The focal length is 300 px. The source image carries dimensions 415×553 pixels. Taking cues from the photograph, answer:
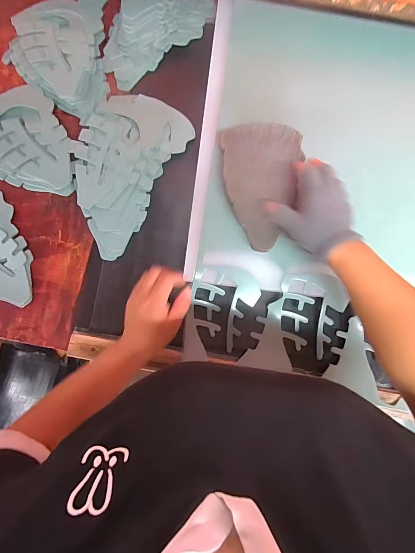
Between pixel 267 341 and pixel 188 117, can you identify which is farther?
pixel 188 117

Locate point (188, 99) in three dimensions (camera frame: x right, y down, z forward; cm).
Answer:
(-3.1, -29.6, 50.7)

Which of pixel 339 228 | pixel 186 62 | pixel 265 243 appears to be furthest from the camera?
pixel 186 62

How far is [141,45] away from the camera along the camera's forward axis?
51.9 cm

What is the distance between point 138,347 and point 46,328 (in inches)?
7.37

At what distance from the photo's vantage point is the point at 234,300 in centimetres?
44.3

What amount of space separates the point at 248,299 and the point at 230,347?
76 millimetres

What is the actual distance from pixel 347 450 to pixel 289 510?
0.06 metres

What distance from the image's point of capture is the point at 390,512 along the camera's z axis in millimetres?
164

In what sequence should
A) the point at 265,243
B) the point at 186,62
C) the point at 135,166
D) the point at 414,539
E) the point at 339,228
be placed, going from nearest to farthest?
the point at 414,539 → the point at 339,228 → the point at 265,243 → the point at 135,166 → the point at 186,62

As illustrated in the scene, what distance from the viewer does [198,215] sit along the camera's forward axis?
46.0cm

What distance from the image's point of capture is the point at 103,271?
466 millimetres

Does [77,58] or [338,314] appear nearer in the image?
[338,314]

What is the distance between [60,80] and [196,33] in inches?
9.71

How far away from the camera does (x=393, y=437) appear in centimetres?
21.9

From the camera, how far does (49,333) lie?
1.486ft

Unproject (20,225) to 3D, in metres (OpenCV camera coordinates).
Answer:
(-0.299, -0.082, 0.476)

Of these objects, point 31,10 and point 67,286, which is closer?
point 67,286

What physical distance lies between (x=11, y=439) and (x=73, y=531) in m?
0.18

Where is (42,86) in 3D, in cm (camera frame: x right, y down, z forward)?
(-27.4, -31.4, 49.9)

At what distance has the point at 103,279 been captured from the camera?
0.46 m

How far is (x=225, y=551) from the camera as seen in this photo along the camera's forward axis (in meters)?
0.15

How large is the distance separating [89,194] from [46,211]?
86 millimetres
